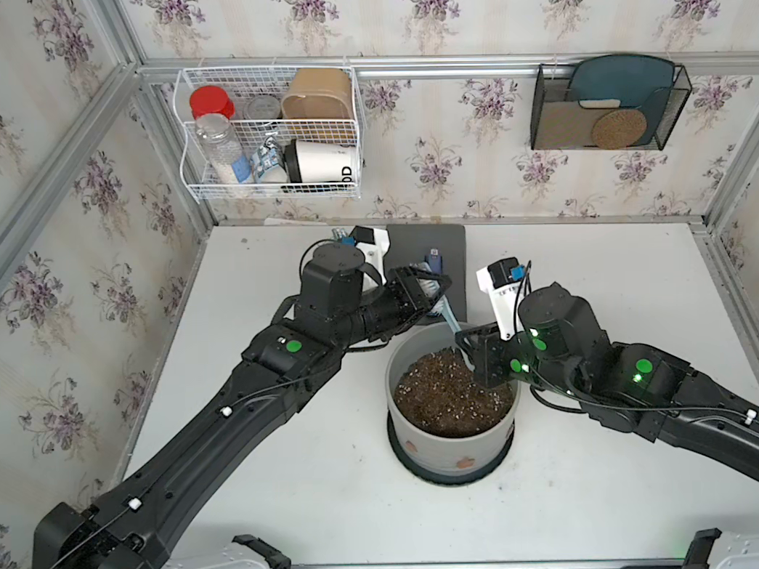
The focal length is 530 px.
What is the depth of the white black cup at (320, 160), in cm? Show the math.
True span ~ 12.3 cm
Edges: (285, 160), (356, 160)
Apparent span = 356 - 285 = 71 px
Depth = focal length * true span / apparent span = 530 * 12.3 / 71 = 91.8 cm
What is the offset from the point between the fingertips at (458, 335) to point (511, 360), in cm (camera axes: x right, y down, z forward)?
5.8, 1.6, -10.6
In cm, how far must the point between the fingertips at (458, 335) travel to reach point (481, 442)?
15.3
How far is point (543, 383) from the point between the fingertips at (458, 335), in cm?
16.5
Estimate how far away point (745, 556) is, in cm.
59.7
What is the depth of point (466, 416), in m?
0.820
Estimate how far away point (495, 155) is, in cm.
114.7
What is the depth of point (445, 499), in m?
0.839
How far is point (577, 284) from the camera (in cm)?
111.9
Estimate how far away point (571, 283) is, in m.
1.115
